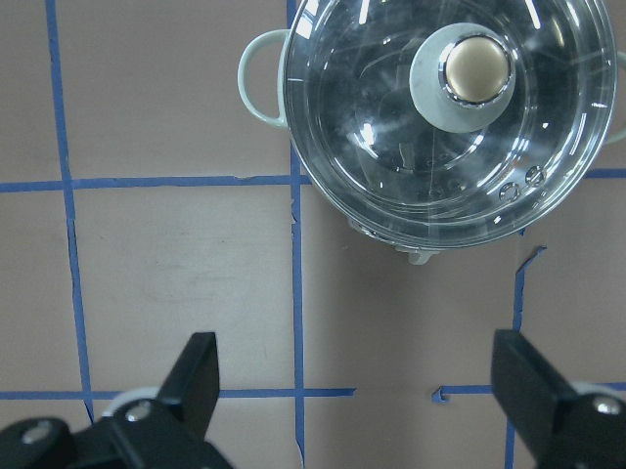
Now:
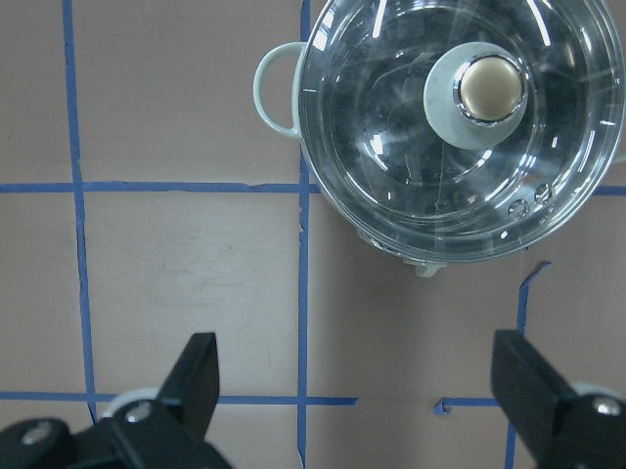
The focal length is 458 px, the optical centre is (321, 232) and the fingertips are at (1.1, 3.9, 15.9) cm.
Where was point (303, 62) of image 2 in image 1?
[287, 49]
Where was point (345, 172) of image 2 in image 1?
[335, 161]
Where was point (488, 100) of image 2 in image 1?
[474, 81]
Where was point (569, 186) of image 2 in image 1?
[561, 168]
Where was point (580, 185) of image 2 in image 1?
[572, 167]
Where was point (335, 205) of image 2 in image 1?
[326, 195]
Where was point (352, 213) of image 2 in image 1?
[343, 203]
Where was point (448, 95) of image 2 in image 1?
[434, 77]
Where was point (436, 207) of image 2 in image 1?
[429, 194]
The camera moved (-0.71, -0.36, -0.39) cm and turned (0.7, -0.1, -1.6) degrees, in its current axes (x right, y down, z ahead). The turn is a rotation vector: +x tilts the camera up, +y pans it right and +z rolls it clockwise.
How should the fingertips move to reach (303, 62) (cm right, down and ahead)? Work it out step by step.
Same point in image 1: (287, 49)
Lens distortion: small
Without the rotation = (287, 49) rotated by (-0.7, 0.1, 1.6) degrees = (293, 55)
Shift in x = 293 - 303 = -10 px
Pixels from centre = 293 - 321 = -28 px
Depth = (focal length × move right - pixels from centre × move ahead) / shift = (458 × (-0.71) - (-28) × (-0.39)) / (-10) = (-325.18 - 10.92) / (-10) = -336.1 / (-10) = 33.6 cm
Right of the camera = (x - centre x) × depth / focal length = (303 - 321) × 33.6 / 458 = -1.3 cm
Down from the camera = (y - centre y) × depth / focal length = (62 - 232) × 33.6 / 458 = -12.5 cm
Offset = (right, down, depth) - fingertips = (-1.3, -12.5, 33.6) - (1.1, 3.9, 15.9) = (-2.4, -16.4, 17.7) cm
If I closed now, would that point be between the fingertips? no
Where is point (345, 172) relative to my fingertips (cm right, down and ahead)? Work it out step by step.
Same point in image 1: (335, 161)
Lens distortion: small
Without the rotation = (335, 161) rotated by (-0.7, 0.1, 1.6) degrees = (338, 167)
Shift in x = 338 - 345 = -7 px, too small to triangulate
Estimated depth ≈ 36.2 cm
Right of the camera = (x - centre x) × depth / focal length = (345 - 321) × 36.2 / 458 = 1.9 cm
Down from the camera = (y - centre y) × depth / focal length = (172 - 232) × 36.2 / 458 = -4.7 cm
Offset = (right, down, depth) - fingertips = (1.9, -4.7, 36.2) - (1.1, 3.9, 15.9) = (0.8, -8.6, 20.3) cm
If I closed now, would that point be between the fingertips? no
